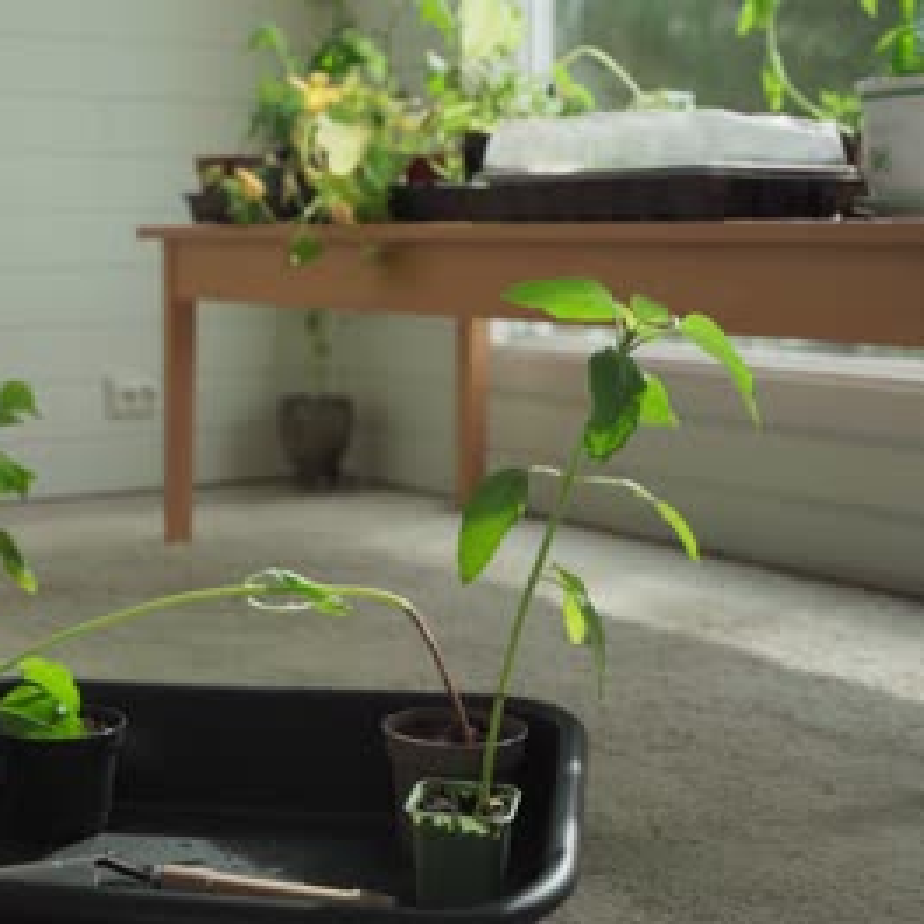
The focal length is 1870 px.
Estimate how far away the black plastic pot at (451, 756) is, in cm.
153.8
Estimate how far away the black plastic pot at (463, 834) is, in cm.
138.2
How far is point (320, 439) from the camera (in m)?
4.06
